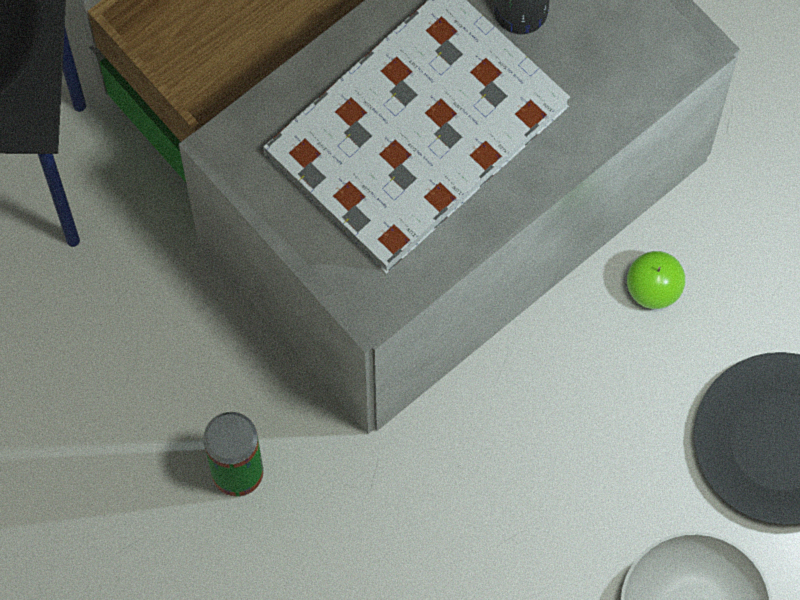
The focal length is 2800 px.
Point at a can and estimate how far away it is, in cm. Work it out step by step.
Pixel: (233, 453)
Endpoints: (208, 460), (259, 448)
Apparent size = sqrt((259 - 208)**2 + (460 - 448)**2) = 52 px
Physical size ~ 5.2 cm
Depth = focal length * physical size / apparent size = 2800 * 5.2 / 52 = 280.0 cm
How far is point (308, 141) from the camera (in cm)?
266.0
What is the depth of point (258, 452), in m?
2.769
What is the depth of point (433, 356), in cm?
279.7
